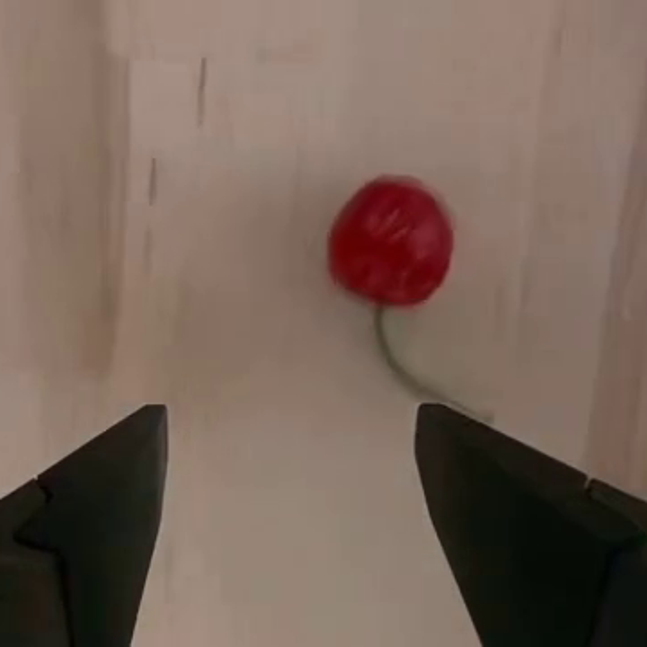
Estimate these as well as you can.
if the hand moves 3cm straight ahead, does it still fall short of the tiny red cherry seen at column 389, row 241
nope
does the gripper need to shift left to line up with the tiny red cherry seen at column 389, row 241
nope
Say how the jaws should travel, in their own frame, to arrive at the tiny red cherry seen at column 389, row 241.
right by 1.7cm; up by 3.2cm; forward by 1.6cm
